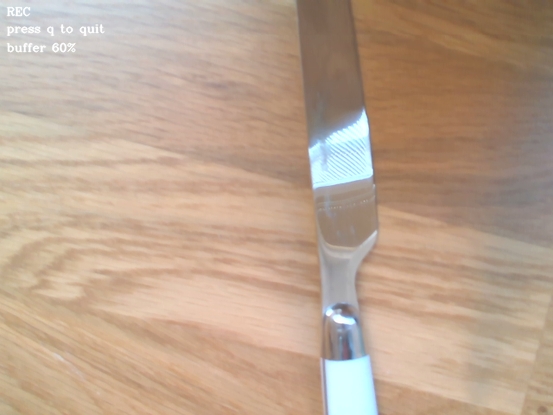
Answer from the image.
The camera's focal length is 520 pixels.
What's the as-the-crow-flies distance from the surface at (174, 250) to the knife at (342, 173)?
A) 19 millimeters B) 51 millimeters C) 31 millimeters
B
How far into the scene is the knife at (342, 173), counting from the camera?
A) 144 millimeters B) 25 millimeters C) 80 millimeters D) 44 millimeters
A
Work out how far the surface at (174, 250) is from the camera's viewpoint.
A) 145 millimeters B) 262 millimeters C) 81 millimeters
A
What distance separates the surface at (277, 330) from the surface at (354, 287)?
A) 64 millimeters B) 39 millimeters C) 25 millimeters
C
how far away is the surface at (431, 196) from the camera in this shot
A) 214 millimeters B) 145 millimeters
B
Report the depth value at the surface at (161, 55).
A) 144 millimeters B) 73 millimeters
A
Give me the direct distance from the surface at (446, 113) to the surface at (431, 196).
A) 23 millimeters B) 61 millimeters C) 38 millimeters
A
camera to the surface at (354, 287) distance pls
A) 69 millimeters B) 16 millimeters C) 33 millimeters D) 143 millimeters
D
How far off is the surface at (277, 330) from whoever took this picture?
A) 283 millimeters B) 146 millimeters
B
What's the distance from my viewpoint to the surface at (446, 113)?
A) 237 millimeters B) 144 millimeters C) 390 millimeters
B
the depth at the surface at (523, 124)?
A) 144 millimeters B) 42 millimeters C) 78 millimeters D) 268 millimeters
A
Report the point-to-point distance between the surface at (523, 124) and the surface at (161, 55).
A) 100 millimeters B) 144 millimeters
A
